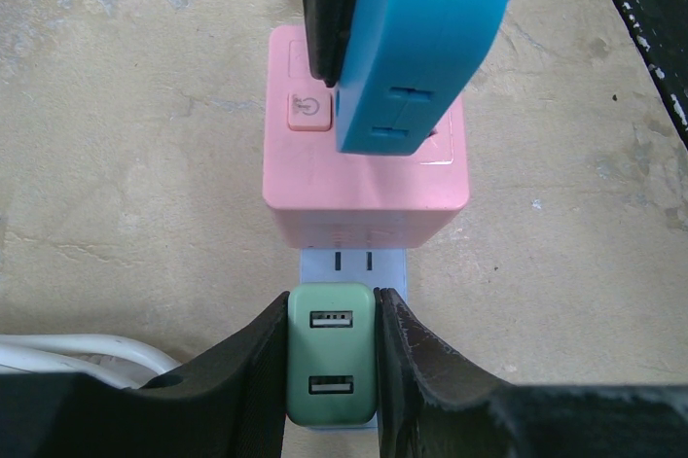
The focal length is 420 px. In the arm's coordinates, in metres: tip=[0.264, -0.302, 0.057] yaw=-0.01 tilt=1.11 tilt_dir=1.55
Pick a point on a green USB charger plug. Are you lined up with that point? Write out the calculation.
Green USB charger plug: pixel (332, 375)
Going straight down, the gripper lands at: (341, 296)
Gap right in the image ≈ -0.002 m
Gap up in the image ≈ -0.025 m
Image right, in the arm's axes = (cos(yaw), sin(yaw)) = (cos(-0.01), sin(-0.01)) = (1.000, -0.010)
Image up, in the arm's axes = (-sin(yaw), cos(yaw)) = (0.010, 1.000)
Move = gap right × image right + gap up × image up = -0.002 × (1.000, -0.010) + (-0.025) × (0.010, 1.000) = (-0.002, -0.025) m
Target = tip + move = (0.264, -0.302) + (-0.002, -0.025) = (0.262, -0.327) m
Distance to move = √((-0.002)² + (-0.025)²) = 0.025 m
Lined up (within 0.02 m)? 0.025 ≥ 0.02, so no
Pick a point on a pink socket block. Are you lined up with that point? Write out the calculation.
Pink socket block: pixel (349, 200)
Going straight down, the gripper lands at: (341, 296)
Gap right in the image ≈ 0.003 m
Gap up in the image ≈ 0.022 m
Image right, in the arm's axes = (cos(yaw), sin(yaw)) = (cos(-0.01), sin(-0.01)) = (1.000, -0.010)
Image up, in the arm's axes = (-sin(yaw), cos(yaw)) = (0.010, 1.000)
Move = gap right × image right + gap up × image up = 0.003 × (1.000, -0.010) + 0.022 × (0.010, 1.000) = (0.003, 0.022) m
Target = tip + move = (0.264, -0.302) + (0.003, 0.022) = (0.267, -0.280) m
Distance to move = √(0.003² + 0.022²) = 0.022 m
Lined up (within 0.02 m)? 0.022 ≥ 0.02, so no
